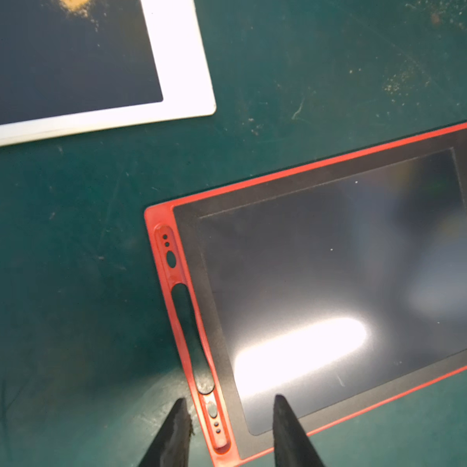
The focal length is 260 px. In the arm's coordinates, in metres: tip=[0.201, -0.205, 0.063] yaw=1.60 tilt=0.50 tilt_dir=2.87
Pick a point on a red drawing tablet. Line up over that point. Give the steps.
Red drawing tablet: at (344, 266)
Spot straight below the gripper: (215, 348)
Error right in the image ≈ 0.079 m
Error up in the image ≈ 0.042 m
Image right, in the arm's axes = (cos(yaw), sin(yaw)) = (cos(1.60), sin(1.60)) = (-0.029, 1.000)
Image up, in the arm's axes = (-sin(yaw), cos(yaw)) = (-1.000, -0.029)
Move = error right × image right + error up × image up = 0.079 × (-0.029, 1.000) + 0.042 × (-1.000, -0.029) = (-0.044, 0.078) m
Target = tip + move = (0.201, -0.205) + (-0.044, 0.078) = (0.157, -0.127) m
Distance to move = √((-0.044)² + 0.078²) = 0.090 m
Lined up before moving (within 0.02 m)? 0.090 ≥ 0.02, so no
